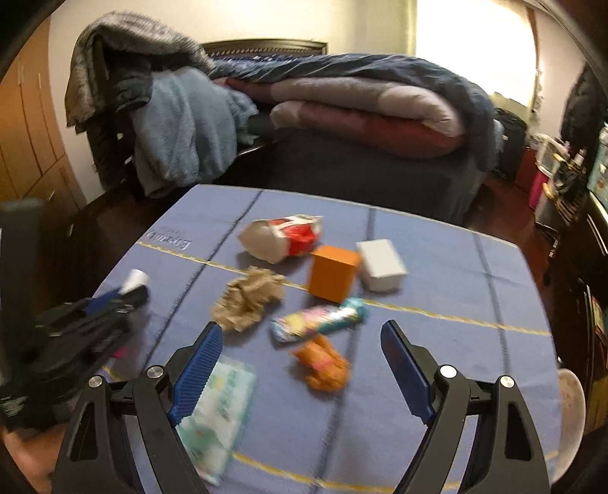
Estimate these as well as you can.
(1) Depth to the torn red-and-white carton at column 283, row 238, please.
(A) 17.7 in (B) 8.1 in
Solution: B
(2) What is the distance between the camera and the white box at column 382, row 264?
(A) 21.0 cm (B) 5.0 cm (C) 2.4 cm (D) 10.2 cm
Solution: A
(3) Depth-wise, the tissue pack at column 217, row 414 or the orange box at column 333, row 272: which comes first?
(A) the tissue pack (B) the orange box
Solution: A
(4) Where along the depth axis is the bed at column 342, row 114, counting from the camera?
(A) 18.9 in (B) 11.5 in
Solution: A
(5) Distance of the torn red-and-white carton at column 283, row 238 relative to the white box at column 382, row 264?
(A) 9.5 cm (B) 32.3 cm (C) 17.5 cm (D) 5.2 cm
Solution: A
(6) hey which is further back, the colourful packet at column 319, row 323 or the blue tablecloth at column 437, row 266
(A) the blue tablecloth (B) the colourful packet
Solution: A
